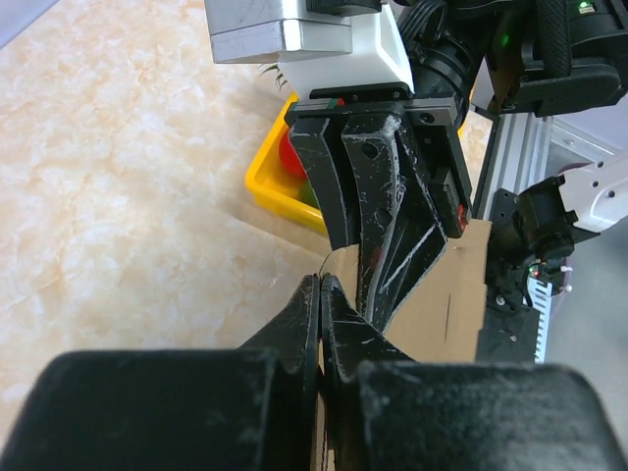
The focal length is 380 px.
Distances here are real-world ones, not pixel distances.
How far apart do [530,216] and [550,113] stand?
27.5cm

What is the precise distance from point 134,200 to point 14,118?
0.630ft

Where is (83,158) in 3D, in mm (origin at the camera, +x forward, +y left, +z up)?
(487, 302, 100)

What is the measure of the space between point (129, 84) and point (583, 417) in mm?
633

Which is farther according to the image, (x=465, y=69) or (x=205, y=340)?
(x=205, y=340)

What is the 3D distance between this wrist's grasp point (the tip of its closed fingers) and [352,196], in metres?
0.05

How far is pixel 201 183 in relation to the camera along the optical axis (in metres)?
0.51

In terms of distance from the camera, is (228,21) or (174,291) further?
(174,291)

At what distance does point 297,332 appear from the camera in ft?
0.29

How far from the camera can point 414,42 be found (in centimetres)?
19.9

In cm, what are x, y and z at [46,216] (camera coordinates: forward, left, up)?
(45.0, 32.4, 2.3)

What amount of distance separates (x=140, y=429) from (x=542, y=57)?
0.24m

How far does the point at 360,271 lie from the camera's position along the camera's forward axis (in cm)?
18.8

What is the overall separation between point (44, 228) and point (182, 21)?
38.7cm

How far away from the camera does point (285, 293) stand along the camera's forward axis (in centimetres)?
47.8

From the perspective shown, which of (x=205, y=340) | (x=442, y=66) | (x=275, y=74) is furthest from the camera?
(x=275, y=74)

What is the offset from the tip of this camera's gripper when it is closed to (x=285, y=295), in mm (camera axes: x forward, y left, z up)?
(328, 43, -55)

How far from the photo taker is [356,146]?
15.7 cm

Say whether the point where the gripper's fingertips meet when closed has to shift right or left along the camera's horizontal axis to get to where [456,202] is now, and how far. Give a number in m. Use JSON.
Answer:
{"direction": "right", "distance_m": 0.071}

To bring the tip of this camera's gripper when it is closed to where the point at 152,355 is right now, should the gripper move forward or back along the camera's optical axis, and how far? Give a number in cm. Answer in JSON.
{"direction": "back", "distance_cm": 11.5}

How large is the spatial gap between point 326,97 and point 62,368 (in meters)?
0.16

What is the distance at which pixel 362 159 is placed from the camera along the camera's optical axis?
16.1cm

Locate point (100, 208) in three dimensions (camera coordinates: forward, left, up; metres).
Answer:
(0.468, 0.269, 0.034)

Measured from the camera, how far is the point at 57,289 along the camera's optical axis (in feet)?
1.39

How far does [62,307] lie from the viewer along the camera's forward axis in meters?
0.42

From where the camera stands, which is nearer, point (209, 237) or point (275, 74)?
point (209, 237)

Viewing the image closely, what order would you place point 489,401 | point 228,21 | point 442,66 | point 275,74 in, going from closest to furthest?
point 489,401, point 228,21, point 442,66, point 275,74
